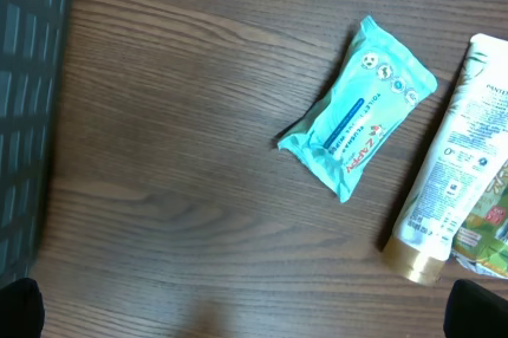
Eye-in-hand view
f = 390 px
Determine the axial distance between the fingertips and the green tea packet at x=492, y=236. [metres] 0.18 m.
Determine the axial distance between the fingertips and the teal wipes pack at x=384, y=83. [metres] 0.23 m.
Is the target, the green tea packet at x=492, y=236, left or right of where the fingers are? Right.
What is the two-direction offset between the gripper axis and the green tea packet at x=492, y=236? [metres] 0.20 m right and 0.11 m down.
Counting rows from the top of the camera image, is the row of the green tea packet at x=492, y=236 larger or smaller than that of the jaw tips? Smaller.
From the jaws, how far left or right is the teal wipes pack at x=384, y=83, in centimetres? 12 cm right.
